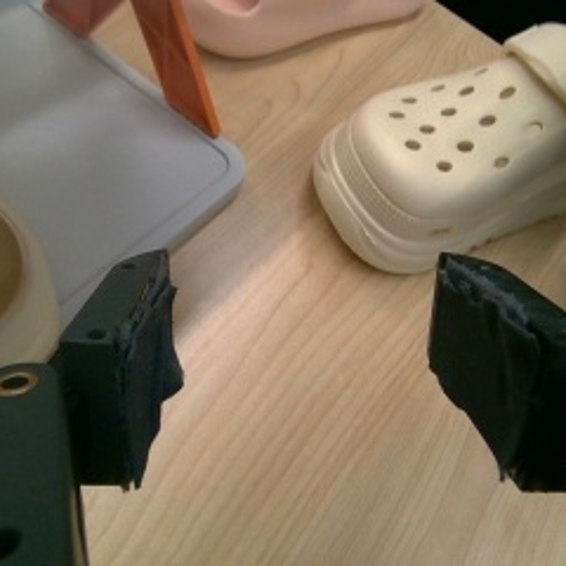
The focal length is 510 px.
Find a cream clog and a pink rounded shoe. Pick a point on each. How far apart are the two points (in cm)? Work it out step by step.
Cream clog: at (458, 159), depth ~ 26.0 cm
Pink rounded shoe: at (244, 29), depth ~ 33.3 cm
Gap in the image plane ~ 15.1 cm
Depth gap = 33.3 - 26.0 = 7.3 cm
Total distance = sqrt(gap in the image plane**2 + depth gap**2) = sqrt(15.1**2 + 7.3**2) = 16.8 cm
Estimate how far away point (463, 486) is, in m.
0.242
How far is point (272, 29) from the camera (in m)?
0.348
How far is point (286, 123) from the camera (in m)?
0.339
